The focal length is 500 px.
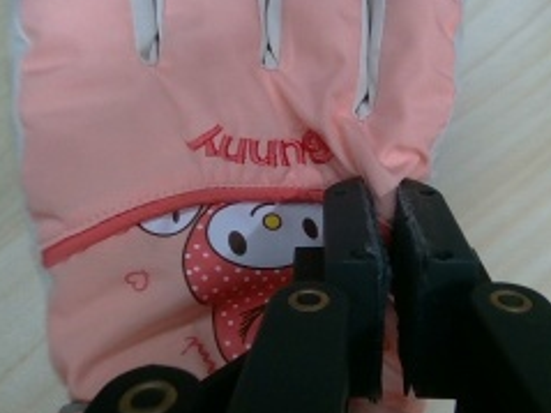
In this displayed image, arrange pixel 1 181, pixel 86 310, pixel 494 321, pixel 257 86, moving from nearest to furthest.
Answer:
pixel 494 321
pixel 86 310
pixel 257 86
pixel 1 181

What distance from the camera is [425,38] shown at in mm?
131

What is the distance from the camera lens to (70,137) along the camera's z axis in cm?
12.9

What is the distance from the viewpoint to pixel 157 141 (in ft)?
0.43

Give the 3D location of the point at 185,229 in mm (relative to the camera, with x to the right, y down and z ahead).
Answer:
(-21, 5, 124)

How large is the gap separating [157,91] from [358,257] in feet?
0.27

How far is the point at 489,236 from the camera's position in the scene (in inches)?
5.79

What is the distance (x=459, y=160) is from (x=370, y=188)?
49 millimetres

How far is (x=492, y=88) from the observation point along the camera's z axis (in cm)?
15.8

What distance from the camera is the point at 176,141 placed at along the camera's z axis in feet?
0.44

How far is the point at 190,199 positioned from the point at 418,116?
0.06 meters

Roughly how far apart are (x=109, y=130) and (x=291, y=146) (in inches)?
1.84

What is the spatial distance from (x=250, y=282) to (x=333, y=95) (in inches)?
2.12

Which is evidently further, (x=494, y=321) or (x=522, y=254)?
(x=522, y=254)

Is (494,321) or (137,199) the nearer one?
(494,321)

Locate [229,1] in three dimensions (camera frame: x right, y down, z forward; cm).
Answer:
(-1.3, -6.1, 14.9)

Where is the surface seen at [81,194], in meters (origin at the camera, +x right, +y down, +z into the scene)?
(-0.046, -0.003, 0.125)

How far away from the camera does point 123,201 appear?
12.5 centimetres

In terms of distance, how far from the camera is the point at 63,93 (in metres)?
0.13

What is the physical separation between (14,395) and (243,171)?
0.303 ft

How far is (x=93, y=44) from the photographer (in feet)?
0.45

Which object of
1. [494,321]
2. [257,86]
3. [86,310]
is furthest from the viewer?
[257,86]

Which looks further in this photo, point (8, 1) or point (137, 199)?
point (8, 1)
